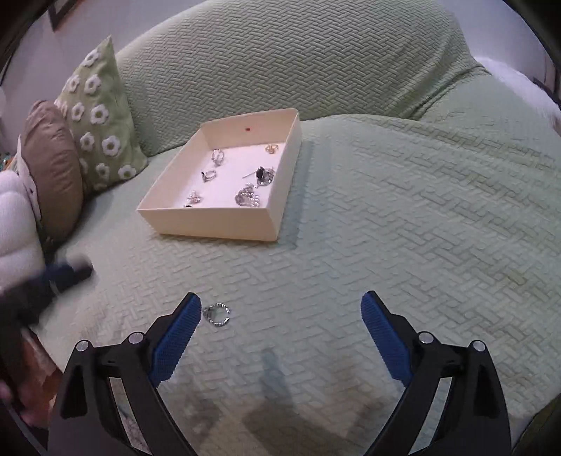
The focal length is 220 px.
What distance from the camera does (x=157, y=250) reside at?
242mm

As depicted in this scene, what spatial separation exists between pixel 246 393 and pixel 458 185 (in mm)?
292

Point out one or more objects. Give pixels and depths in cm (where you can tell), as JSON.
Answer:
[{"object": "brown cushion", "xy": [53, 168]}, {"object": "silver beaded ring", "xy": [217, 314]}, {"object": "cream box", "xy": [217, 221], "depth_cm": 20.3}, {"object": "gold ring", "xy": [272, 148]}, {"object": "green flower pillow", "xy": [102, 119]}]

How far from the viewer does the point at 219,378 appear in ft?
0.47

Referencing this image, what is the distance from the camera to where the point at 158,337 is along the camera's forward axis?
6.9cm

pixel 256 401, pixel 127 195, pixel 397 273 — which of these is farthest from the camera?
pixel 127 195

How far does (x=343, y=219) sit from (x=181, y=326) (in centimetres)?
17.8

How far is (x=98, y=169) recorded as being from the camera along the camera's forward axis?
1.154 ft

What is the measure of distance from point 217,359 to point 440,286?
20.1cm

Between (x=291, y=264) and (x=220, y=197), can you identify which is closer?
(x=291, y=264)

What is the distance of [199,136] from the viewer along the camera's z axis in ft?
1.07

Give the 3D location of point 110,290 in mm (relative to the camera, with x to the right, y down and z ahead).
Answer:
(-228, 79, 219)

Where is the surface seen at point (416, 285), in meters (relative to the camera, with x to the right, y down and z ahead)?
(0.117, 0.045, 0.153)

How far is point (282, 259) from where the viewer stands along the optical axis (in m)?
0.20

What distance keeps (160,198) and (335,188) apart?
0.738 feet

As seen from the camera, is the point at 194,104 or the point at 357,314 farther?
the point at 194,104

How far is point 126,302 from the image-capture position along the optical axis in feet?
0.67

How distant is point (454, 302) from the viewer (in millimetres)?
131
